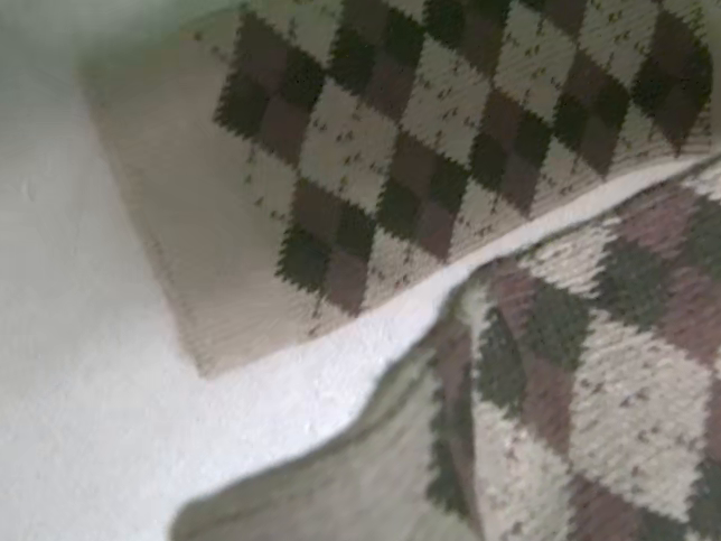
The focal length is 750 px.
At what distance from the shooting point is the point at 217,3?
171mm

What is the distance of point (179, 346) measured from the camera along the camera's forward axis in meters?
0.182

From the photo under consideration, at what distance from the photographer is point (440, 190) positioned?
19.3 centimetres

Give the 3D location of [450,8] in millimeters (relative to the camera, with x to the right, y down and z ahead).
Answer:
(24, -62, 185)

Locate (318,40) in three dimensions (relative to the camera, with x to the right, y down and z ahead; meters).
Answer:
(-0.009, -0.051, 0.178)

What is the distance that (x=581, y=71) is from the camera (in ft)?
0.650

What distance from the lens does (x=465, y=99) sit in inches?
7.49

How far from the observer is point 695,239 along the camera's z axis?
0.123 metres

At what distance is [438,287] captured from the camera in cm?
19.7

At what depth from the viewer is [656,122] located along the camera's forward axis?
20.5cm

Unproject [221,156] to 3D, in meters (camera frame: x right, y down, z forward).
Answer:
(-0.030, -0.025, 0.177)

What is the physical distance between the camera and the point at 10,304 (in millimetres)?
171
